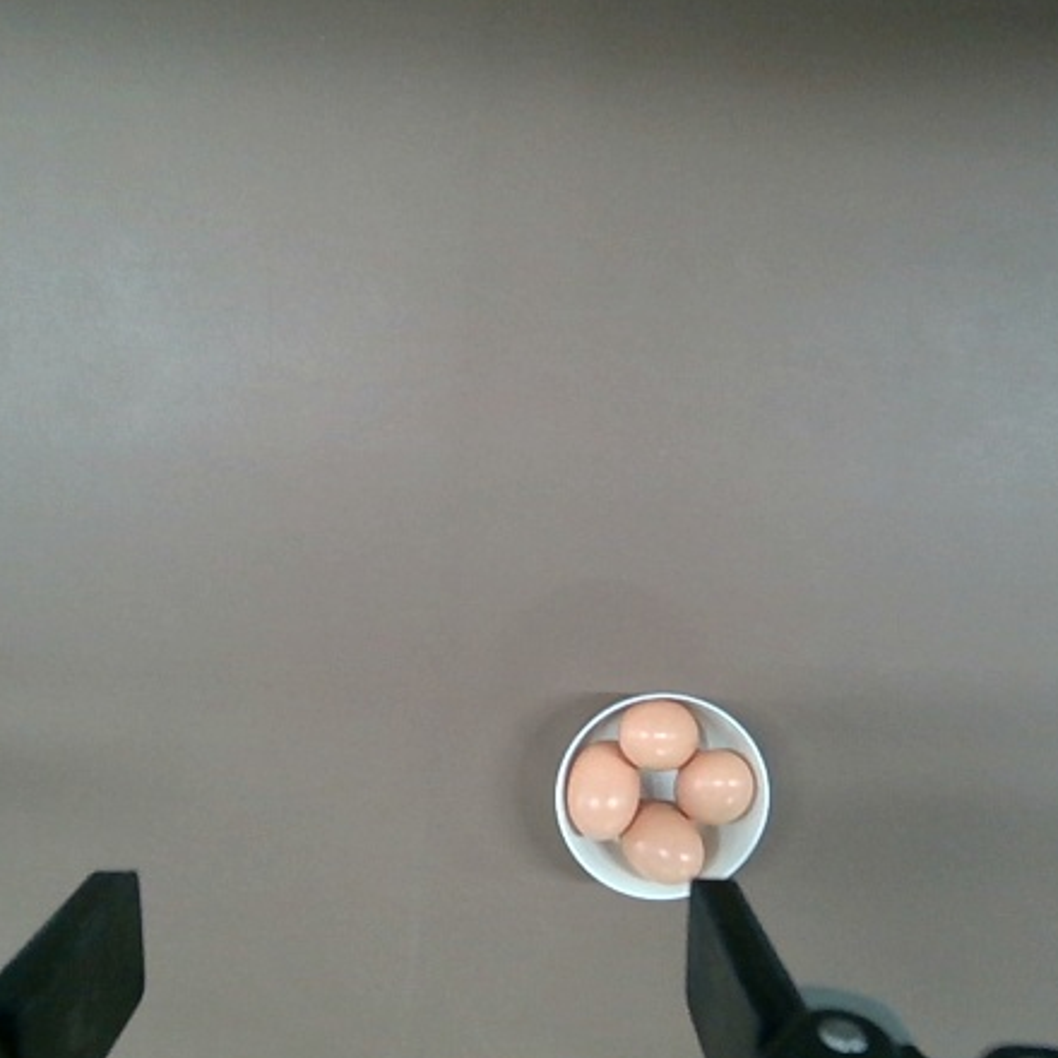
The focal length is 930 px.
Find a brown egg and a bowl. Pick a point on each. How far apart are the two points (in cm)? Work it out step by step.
Brown egg: pixel (604, 782), depth ≈ 51.7 cm
Bowl: pixel (732, 842), depth ≈ 52.9 cm
Offset in the image plane ≈ 8.3 cm
Depth offset = 52.9 − 51.7 = 1.2 cm
Distance = √(offset in the image plane² + depth offset²) = √(8.3² + 1.2²) = 8.4 cm
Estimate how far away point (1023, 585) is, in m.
0.549
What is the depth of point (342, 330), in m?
0.547
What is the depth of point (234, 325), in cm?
54.8
